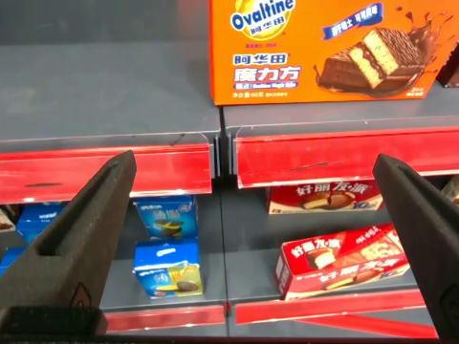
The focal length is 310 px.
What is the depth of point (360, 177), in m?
0.254
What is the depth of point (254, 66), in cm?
22.3
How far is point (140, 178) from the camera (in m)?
0.239
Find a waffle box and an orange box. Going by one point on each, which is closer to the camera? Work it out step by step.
Waffle box: pixel (335, 262), depth ≈ 48.4 cm
Orange box: pixel (319, 51), depth ≈ 21.7 cm
Compare the depths: 21.7 < 48.4
Answer: orange box
